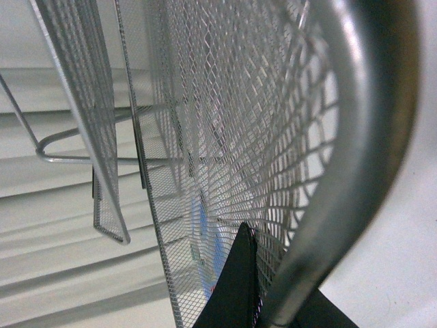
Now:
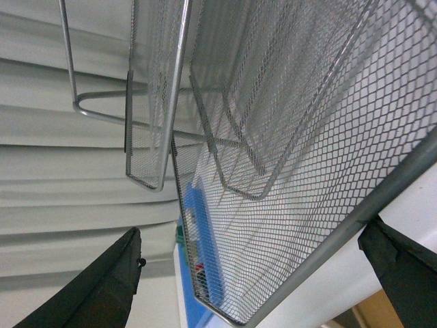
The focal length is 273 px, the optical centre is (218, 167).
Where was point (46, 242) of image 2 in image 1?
[56, 282]
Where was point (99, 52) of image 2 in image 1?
[59, 88]
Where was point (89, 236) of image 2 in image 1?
[97, 268]
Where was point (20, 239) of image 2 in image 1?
[28, 284]
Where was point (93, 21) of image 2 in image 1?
[44, 57]
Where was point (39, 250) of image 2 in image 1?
[51, 291]
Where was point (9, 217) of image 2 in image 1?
[12, 266]
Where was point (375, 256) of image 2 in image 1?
on the gripper
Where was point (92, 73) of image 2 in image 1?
[57, 111]
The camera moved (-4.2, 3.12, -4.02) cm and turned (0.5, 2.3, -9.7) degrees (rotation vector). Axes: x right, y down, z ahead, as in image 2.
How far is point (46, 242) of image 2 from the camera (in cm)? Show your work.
Match in image 1: (56, 282)
Lens distortion: small
With the camera's turn undone = (56, 282) rotated by (-0.5, -2.3, 9.7) degrees = (22, 257)
Disparity in x = 22 - 46 = -24 px
Pixels from centre = 22 - 218 = -196 px
Depth = (focal length · move right - pixels from centre · move ahead) / disparity = (273 · (-4.2) - (-196) · (-4.02)) / (-24) = (-1146.6 - 787.92) / (-24) = -1934.52 / (-24) = 80.6 cm
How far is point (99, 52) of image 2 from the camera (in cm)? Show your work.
Match in image 1: (59, 88)
Lens distortion: small
With the camera's turn undone = (59, 88) rotated by (-0.5, -2.3, 9.7) degrees = (60, 62)
Disparity in x = 60 - 99 = -39 px
Pixels from centre = 60 - 218 = -158 px
Depth = (focal length · move right - pixels from centre · move ahead) / disparity = (273 · (-4.2) - (-158) · (-4.02)) / (-39) = (-1146.6 - 635.16) / (-39) = -1781.76 / (-39) = 45.7 cm
